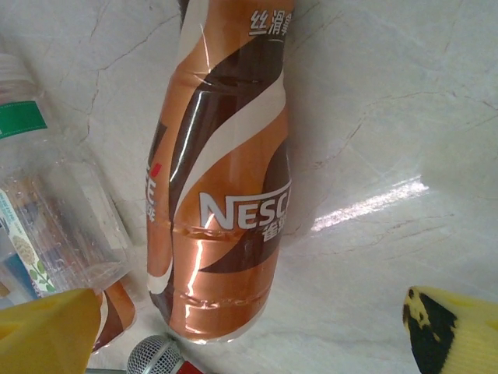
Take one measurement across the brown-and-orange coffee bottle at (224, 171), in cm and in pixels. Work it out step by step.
Physical span ≈ 5.2 cm
Edges: (146, 170), (290, 172)
Span in the image = √((290 − 146)² + (172 − 170)²) = 144 px
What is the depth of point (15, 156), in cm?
18.4
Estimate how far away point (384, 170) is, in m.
0.119
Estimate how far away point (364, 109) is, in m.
0.112
